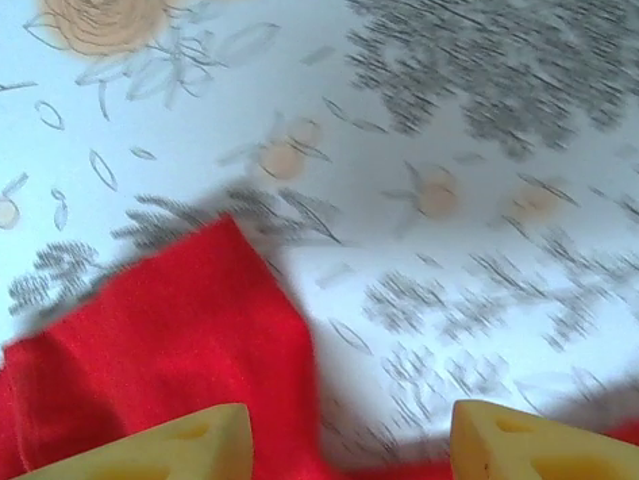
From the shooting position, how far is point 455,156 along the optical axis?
6.07 inches

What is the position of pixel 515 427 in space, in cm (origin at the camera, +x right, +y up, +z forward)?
(2.9, -2.8, 7.8)

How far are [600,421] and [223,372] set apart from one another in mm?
111

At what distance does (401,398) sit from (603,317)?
2.52 inches

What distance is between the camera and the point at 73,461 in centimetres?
7.3

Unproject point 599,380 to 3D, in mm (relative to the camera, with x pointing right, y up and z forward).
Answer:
(82, -41, 151)

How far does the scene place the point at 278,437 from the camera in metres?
0.144

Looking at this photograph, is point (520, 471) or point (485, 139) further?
point (485, 139)

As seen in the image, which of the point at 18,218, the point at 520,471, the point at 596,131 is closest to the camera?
the point at 520,471

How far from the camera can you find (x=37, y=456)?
14.9 centimetres

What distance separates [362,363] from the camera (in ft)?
0.522

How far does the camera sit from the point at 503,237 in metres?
0.153

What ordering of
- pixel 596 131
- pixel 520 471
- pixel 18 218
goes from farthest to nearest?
pixel 18 218 → pixel 596 131 → pixel 520 471

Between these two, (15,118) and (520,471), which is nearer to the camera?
(520,471)

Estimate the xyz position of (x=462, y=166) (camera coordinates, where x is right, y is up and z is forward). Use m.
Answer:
(0.042, 0.022, 0.154)

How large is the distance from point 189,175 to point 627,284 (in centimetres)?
13.5

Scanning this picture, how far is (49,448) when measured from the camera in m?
0.150

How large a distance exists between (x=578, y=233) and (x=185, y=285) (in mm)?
115

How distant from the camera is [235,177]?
162 millimetres

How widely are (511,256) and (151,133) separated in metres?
0.115

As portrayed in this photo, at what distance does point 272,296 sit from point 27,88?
102 mm

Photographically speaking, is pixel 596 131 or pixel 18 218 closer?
pixel 596 131

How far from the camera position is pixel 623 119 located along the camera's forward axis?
148 mm
